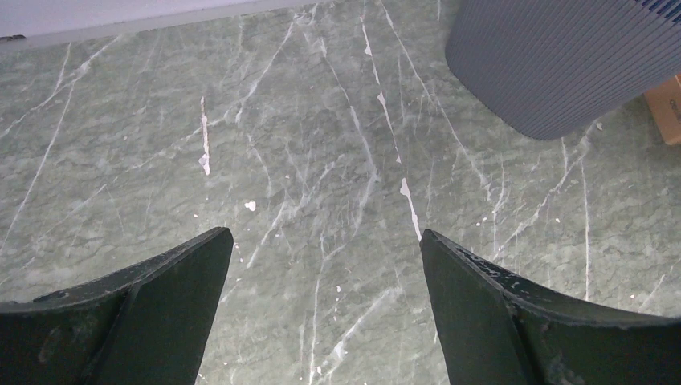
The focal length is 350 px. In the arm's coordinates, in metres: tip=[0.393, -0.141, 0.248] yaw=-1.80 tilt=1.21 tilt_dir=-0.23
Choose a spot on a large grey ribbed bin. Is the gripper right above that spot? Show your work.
Large grey ribbed bin: pixel (554, 59)
Going straight down, the gripper lands at: (333, 279)
Gap right in the image ≈ 0.198 m
Gap up in the image ≈ 0.187 m
Image right, in the arm's axes = (cos(yaw), sin(yaw)) = (cos(-1.80), sin(-1.80)) = (-0.227, -0.974)
Image up, in the arm's axes = (-sin(yaw), cos(yaw)) = (0.974, -0.227)
Move = gap right × image right + gap up × image up = 0.198 × (-0.227, -0.974) + 0.187 × (0.974, -0.227) = (0.137, -0.235) m
Goal = tip + move = (0.393, -0.141) + (0.137, -0.235) = (0.530, -0.376) m
Length of the move = √(0.137² + (-0.235)²) = 0.272 m
Lined up (within 0.02 m)? 0.272 ≥ 0.02, so no
